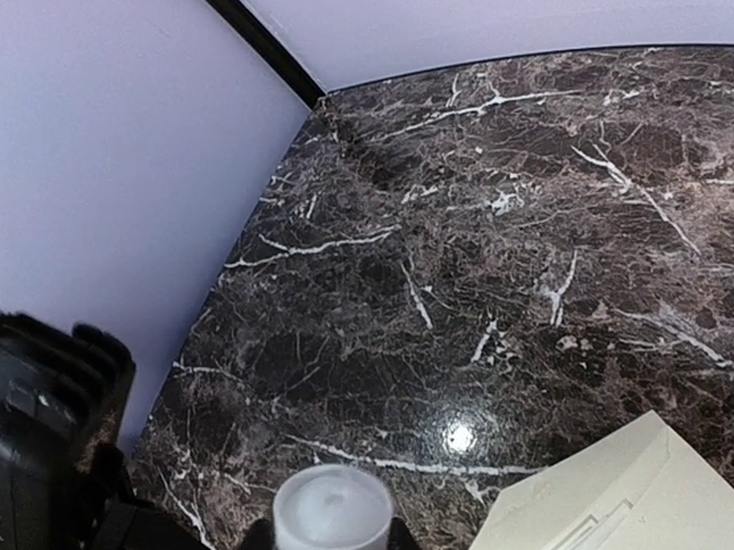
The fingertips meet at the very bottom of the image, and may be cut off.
Would you say the end effector should go up or down, in its camera view, to point directly at the glue stick?
up

Would you say the end effector should go up or down, in its camera view, to point directly at the cream-beige envelope?
down

Test item: indicate whether the cream-beige envelope is located left or right of the gripper.
right

Is the glue stick left or right of the gripper, and by how much in centimetres?
0.1 cm right

Along the tool's pointing axis, how far past the tip is the cream-beige envelope in centimetres?
about 7.5 cm

